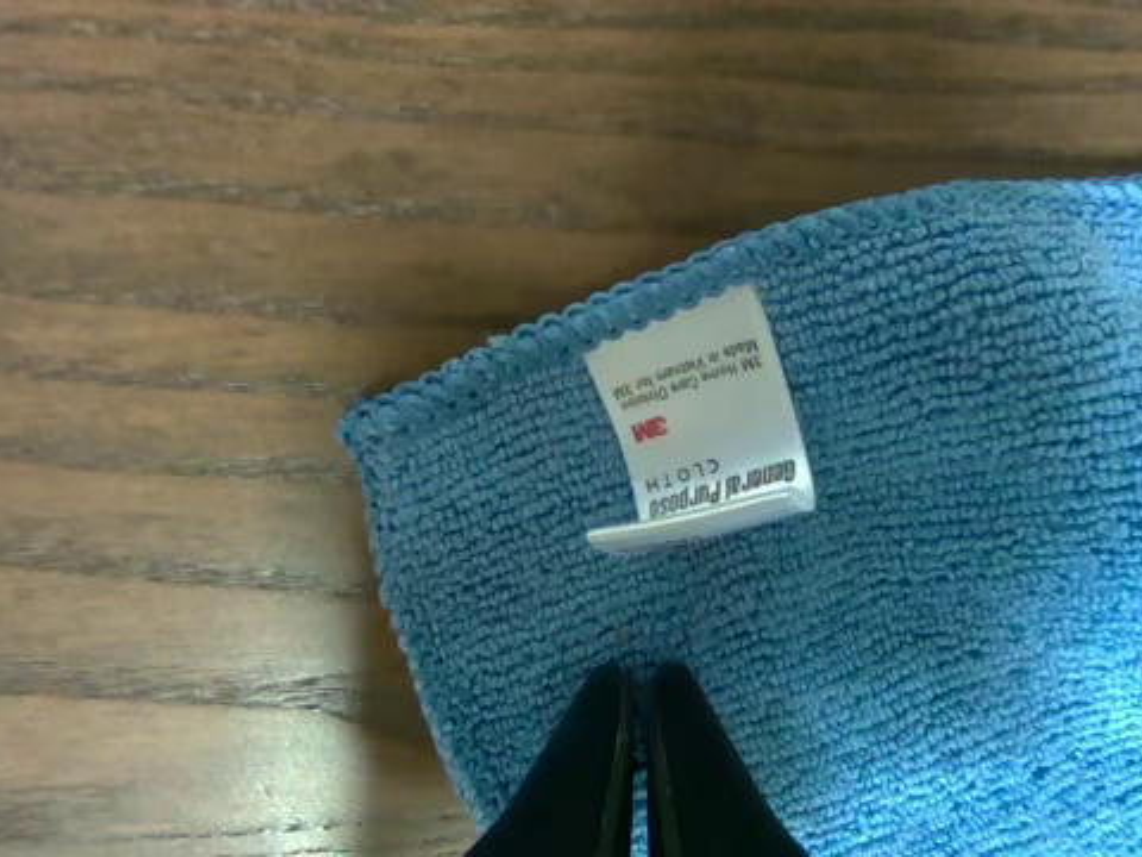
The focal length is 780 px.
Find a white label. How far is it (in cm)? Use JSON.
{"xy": [698, 417], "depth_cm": 9.2}
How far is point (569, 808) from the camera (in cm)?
6.1
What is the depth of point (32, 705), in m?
0.092
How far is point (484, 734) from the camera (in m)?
0.093
